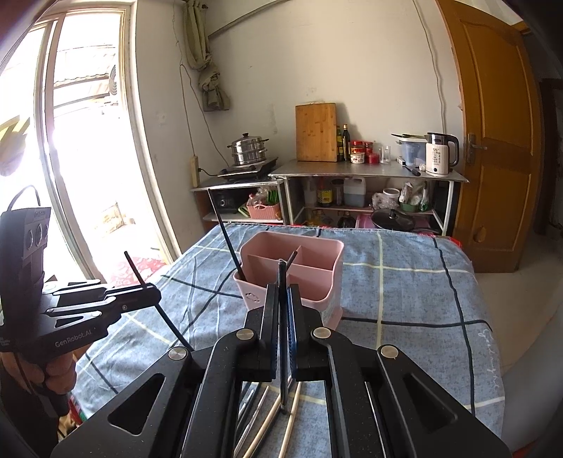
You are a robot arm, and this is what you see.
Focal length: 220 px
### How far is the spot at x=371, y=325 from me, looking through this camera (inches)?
Roughly 12.4 inches.

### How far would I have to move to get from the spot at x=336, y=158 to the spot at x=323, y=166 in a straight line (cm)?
Around 18.3 centimetres.

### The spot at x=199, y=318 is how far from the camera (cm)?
Depth: 38.5 centimetres.

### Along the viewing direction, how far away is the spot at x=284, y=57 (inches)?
About 48.6 inches.

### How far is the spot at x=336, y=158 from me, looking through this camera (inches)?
It's roughly 56.3 inches from the lens.

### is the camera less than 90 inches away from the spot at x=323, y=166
Yes.

